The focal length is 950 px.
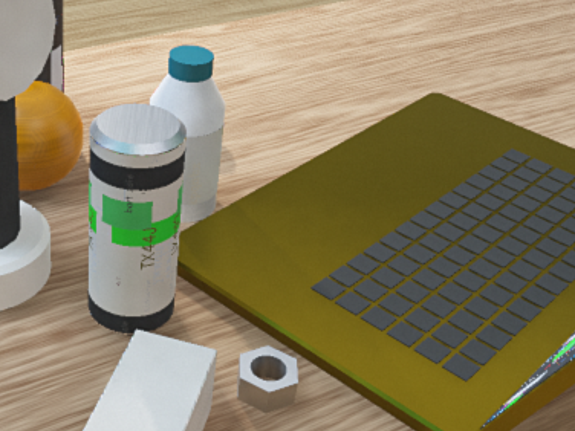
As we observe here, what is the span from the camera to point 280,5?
2.702 meters

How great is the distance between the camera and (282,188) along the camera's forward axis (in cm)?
70.0

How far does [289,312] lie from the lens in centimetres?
58.6

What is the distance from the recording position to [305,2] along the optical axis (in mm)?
2740

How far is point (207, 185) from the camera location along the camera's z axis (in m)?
0.662

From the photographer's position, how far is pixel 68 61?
856mm

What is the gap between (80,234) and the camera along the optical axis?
643 millimetres

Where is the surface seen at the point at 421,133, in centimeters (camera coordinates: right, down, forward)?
(10.8, -6.7, 79.3)

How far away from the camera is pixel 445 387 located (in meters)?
0.550

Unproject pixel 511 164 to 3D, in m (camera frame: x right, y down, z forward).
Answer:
(0.173, -0.040, 0.767)

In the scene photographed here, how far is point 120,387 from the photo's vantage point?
46.8 cm
